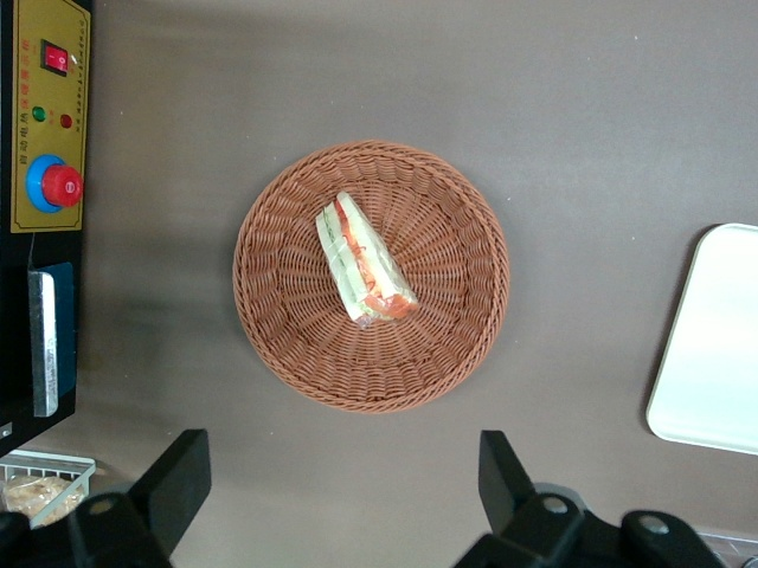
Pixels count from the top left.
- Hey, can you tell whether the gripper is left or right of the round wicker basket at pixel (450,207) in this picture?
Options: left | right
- left
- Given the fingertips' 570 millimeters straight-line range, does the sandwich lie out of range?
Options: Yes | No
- No
